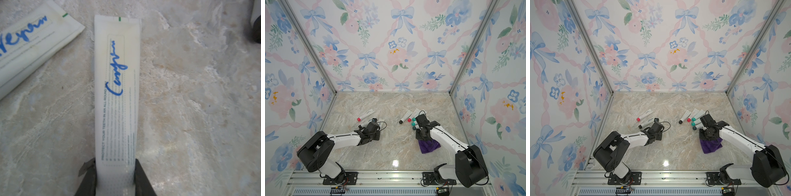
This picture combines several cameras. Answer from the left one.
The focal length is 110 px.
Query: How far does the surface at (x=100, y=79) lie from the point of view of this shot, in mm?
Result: 91 mm
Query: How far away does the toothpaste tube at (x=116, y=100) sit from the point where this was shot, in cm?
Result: 8.9 cm
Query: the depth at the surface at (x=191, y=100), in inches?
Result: 4.9 in
